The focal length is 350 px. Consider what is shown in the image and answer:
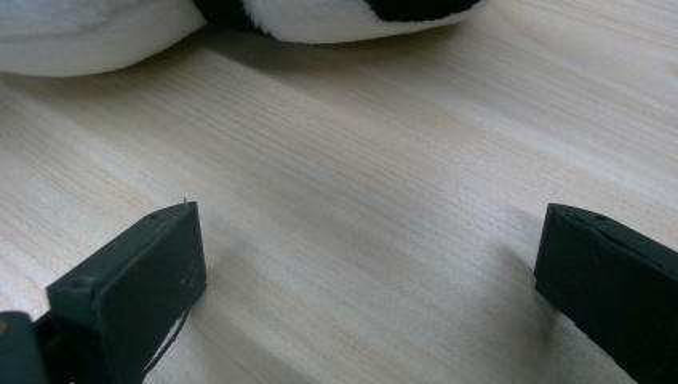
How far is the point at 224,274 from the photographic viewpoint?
0.100m

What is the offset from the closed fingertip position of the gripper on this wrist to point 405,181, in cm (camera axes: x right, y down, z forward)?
(1.3, -1.0, 0.1)

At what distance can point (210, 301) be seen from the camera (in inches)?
3.81

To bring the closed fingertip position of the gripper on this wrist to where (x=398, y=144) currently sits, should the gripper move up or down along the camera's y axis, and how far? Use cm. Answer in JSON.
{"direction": "up", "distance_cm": 2.3}

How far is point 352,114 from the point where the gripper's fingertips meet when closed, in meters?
0.037

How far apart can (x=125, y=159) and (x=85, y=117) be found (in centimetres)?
2.6

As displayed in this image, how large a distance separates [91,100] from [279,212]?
8.6 cm

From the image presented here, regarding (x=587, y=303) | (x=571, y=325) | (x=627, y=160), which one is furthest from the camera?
(x=627, y=160)

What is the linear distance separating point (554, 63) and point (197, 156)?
0.141m

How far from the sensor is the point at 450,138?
12.1 cm

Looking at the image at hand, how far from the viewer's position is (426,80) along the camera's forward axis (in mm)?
133

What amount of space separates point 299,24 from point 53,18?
0.244ft

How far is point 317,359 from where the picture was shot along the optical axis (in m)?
0.090

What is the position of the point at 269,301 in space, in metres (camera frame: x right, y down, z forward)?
(-0.019, 0.031, 0.097)

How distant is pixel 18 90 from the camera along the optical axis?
0.131 m

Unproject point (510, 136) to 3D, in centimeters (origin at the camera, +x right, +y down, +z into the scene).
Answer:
(6.1, -1.9, 12.1)

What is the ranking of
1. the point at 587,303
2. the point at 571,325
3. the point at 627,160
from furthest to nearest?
1. the point at 627,160
2. the point at 571,325
3. the point at 587,303

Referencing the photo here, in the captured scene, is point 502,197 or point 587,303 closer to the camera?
point 587,303

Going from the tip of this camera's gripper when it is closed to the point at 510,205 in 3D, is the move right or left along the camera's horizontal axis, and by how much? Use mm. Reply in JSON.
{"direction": "right", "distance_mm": 46}

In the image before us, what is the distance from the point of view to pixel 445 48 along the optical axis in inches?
5.54

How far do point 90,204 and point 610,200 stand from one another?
0.166 m

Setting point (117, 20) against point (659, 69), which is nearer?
point (117, 20)

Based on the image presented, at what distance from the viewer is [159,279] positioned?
0.065 meters

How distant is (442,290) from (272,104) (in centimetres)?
8.6

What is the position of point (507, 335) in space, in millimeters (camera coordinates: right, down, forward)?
(45, 39, 93)

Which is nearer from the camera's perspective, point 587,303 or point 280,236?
point 587,303

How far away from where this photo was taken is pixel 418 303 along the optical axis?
3.80 inches
